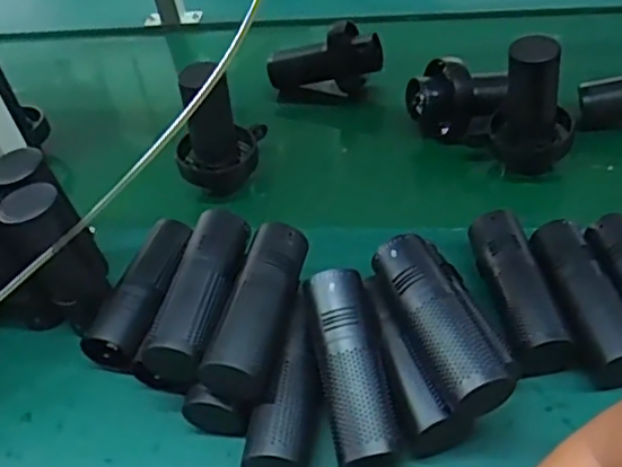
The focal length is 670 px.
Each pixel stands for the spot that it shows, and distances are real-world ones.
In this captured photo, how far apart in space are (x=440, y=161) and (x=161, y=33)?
0.583m

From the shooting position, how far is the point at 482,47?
43.28 inches

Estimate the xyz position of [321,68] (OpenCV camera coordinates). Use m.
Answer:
(0.014, -0.233, 0.938)

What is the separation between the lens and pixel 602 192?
2.647ft

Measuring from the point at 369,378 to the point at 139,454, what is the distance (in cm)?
22.1

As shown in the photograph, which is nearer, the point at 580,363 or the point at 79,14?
the point at 580,363

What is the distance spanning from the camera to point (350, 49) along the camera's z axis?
3.018 feet

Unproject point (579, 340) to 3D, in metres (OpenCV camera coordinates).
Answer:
(0.229, 0.091, 0.567)

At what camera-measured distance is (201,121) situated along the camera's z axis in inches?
31.24

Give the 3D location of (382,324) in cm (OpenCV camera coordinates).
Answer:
(6.5, 8.3, 61.0)

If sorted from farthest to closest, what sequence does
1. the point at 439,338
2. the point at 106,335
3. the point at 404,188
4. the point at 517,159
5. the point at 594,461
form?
the point at 404,188
the point at 517,159
the point at 106,335
the point at 439,338
the point at 594,461

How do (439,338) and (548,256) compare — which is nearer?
(439,338)

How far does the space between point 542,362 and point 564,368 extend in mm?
31

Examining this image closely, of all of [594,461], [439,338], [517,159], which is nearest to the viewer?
[594,461]

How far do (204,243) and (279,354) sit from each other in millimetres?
125

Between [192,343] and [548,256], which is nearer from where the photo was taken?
[192,343]

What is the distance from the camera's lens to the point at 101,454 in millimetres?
609

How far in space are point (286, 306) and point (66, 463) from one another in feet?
0.792

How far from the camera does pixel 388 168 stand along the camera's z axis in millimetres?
902

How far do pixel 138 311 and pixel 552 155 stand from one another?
487 millimetres

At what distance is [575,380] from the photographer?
0.590 meters

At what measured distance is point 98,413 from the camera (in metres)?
0.637

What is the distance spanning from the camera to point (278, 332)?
1.931ft
